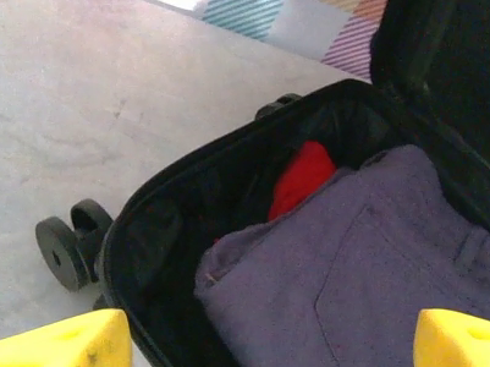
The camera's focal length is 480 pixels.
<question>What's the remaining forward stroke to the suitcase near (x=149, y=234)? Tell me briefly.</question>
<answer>19.2 cm along the approach axis.</answer>
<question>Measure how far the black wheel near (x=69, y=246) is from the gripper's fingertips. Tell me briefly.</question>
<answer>approx 26.4 cm</answer>
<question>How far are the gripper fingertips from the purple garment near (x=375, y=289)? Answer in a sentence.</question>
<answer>I'd put it at 29.5 cm.</answer>
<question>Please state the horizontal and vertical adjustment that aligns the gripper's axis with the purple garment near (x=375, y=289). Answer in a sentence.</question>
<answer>Move the gripper 8.2 cm to the right and 18.2 cm down.</answer>
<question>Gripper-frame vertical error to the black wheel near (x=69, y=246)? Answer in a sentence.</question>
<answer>The up/down offset of the black wheel near (x=69, y=246) from the tool axis, in gripper coordinates, is 12.2 cm down.</answer>
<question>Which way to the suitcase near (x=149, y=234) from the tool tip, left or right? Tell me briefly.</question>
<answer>Left!</answer>
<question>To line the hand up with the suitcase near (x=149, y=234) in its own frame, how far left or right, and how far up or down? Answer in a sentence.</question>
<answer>To line the gripper up with the suitcase near (x=149, y=234) in its own frame, it should move 7.9 cm to the left and 11.2 cm down.</answer>
